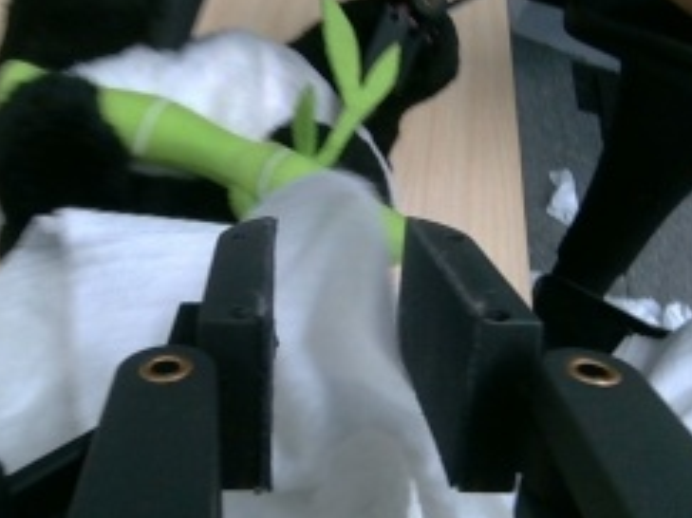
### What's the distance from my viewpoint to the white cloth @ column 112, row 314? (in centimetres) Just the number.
10.9

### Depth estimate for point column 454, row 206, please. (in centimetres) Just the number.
31.5

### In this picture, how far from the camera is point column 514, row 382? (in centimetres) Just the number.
7.7

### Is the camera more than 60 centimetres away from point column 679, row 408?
No.

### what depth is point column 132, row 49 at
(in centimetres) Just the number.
19.1

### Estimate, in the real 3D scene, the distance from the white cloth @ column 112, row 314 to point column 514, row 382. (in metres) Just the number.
0.070

